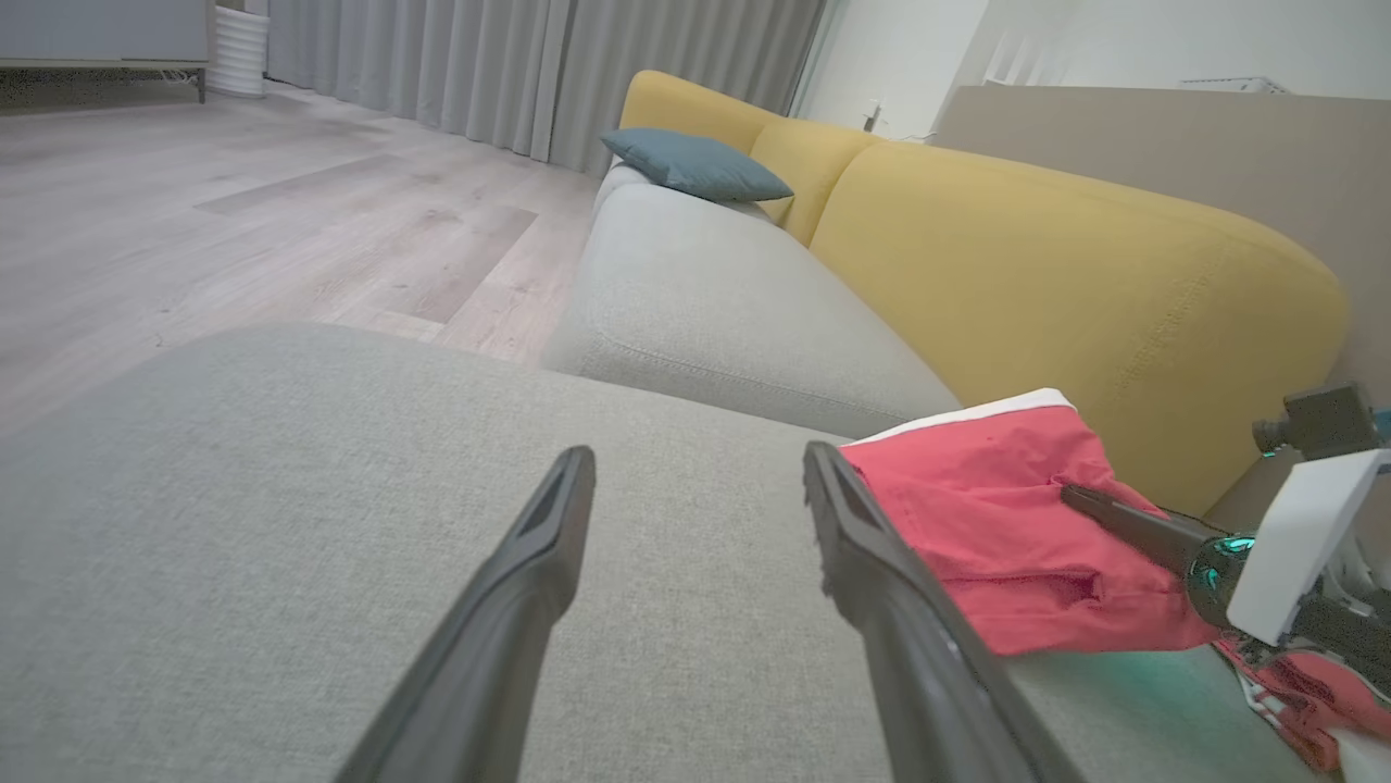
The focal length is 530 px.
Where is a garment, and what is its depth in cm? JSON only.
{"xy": [1055, 588], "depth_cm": 26.5}
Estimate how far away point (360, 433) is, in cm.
27.9
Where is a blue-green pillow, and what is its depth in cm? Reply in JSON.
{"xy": [692, 164], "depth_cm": 155.1}
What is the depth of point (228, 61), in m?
2.307
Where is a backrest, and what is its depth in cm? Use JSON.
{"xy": [1099, 289], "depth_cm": 63.1}
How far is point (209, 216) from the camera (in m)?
1.251
